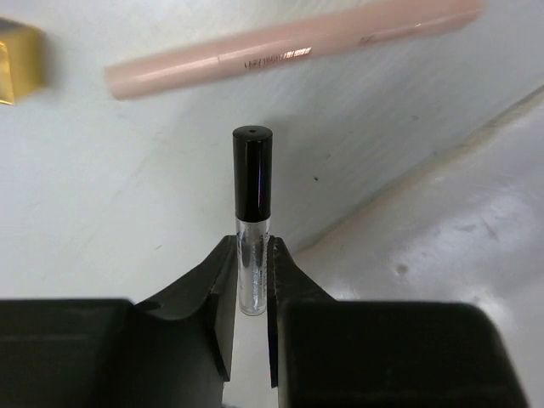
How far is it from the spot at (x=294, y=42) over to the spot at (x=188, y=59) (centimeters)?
~4.0 centimeters.
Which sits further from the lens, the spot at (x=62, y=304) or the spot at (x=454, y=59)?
The spot at (x=454, y=59).
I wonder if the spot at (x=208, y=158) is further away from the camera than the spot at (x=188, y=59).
Yes.
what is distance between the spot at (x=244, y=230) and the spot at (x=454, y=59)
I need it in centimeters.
~10.4 centimeters.
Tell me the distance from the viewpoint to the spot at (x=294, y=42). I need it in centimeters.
~11.8 centimeters.
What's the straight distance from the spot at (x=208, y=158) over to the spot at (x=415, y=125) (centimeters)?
~9.0 centimeters.
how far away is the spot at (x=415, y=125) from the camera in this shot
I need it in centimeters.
~13.9 centimeters.
